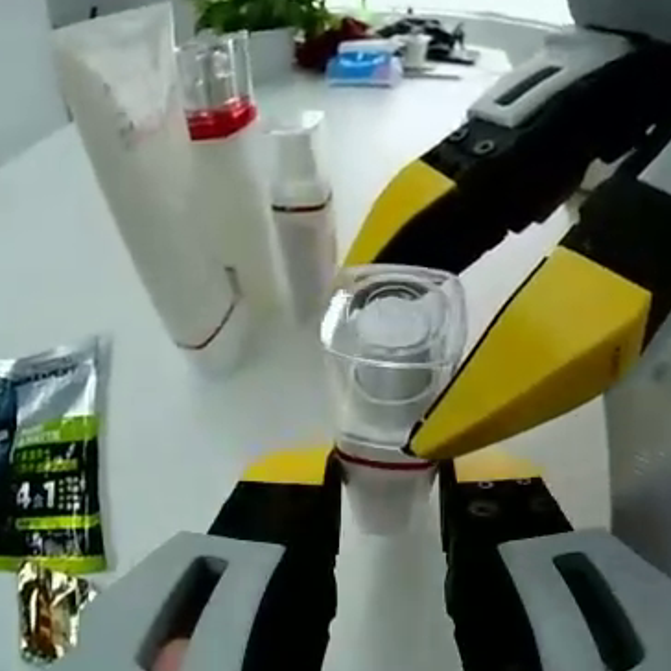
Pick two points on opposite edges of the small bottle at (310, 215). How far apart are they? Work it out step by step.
True span ~ 3.0 cm
Edge pixels: (273, 220), (333, 213)
Span in pixels = sqrt((333 - 273)**2 + (220 - 213)**2) = 60 px
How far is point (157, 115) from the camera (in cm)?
12.2
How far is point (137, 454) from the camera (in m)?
0.160
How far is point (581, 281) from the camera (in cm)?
6.2
